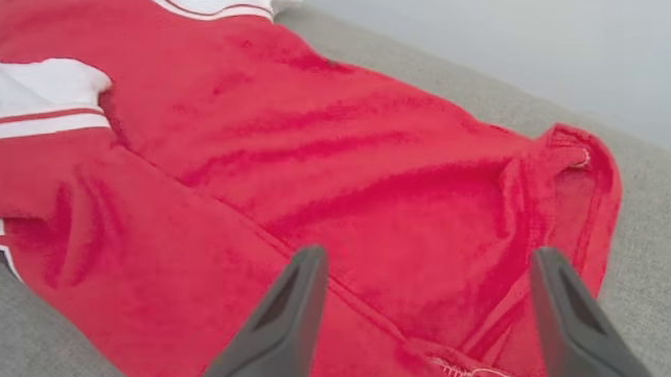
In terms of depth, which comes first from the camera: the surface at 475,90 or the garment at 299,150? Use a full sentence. In the comparison between the surface at 475,90 and the garment at 299,150, the closer to the camera is the garment at 299,150.
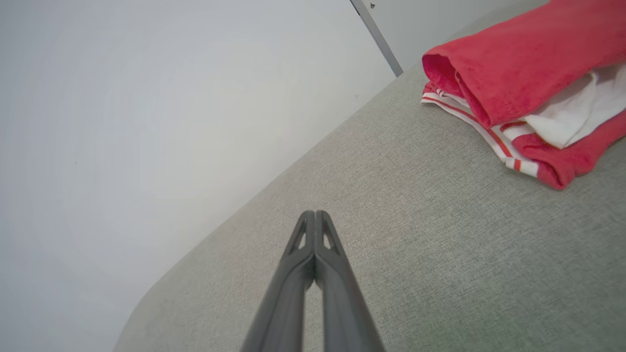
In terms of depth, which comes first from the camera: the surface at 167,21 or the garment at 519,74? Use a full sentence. In the comparison between the surface at 167,21 and the garment at 519,74, the closer to the camera is the garment at 519,74.
